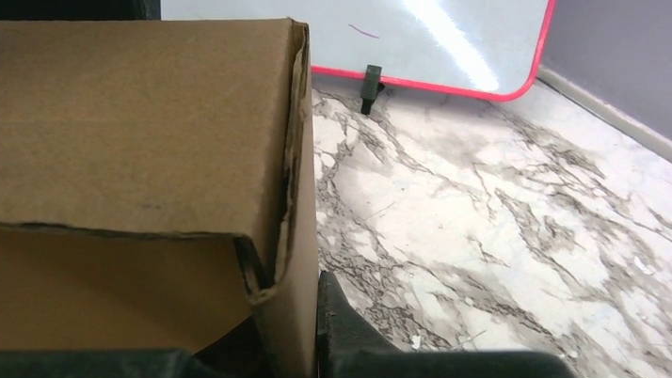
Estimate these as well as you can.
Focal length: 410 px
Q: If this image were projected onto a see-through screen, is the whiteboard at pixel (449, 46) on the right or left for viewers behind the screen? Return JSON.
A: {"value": "left"}
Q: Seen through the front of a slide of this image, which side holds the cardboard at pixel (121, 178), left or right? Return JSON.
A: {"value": "left"}
